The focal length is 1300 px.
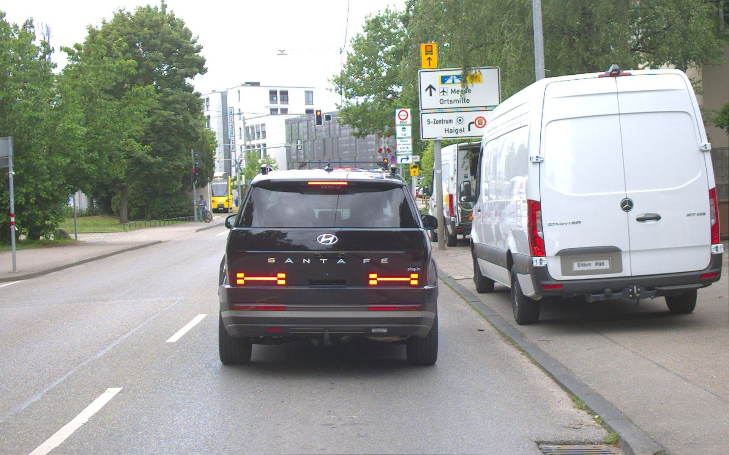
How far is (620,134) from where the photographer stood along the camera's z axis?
12.9 metres

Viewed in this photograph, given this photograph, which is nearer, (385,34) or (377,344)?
(377,344)

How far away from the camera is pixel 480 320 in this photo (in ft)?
51.2

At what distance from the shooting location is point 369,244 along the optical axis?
1037 cm

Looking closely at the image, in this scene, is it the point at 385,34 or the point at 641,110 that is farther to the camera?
the point at 385,34

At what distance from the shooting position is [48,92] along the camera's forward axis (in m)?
42.3

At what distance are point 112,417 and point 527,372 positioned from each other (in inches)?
154

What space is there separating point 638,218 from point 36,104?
29840 millimetres

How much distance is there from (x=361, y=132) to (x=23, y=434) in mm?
67182

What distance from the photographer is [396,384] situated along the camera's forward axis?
10.7 metres

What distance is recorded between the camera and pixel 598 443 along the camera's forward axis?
26.9 feet

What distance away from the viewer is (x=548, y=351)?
1244 centimetres

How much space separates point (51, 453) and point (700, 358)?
5.97 m

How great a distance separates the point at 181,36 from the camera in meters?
68.0

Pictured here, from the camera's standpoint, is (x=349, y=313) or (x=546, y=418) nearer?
(x=546, y=418)

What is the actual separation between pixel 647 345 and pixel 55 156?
1277 inches

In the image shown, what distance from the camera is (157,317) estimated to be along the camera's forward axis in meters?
15.9

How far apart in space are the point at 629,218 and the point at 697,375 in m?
2.95

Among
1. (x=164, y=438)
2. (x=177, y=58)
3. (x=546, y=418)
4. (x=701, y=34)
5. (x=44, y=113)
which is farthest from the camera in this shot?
(x=177, y=58)

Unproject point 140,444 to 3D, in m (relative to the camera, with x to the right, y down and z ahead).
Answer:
(-1.36, 1.36, 7.98)

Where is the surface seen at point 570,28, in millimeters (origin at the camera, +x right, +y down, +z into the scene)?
(4527, -4199, 28205)

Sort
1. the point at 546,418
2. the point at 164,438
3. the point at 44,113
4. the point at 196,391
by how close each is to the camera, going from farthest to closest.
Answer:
the point at 44,113 → the point at 196,391 → the point at 546,418 → the point at 164,438

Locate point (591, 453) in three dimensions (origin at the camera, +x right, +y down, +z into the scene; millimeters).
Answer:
(1415, 1413, 8030)
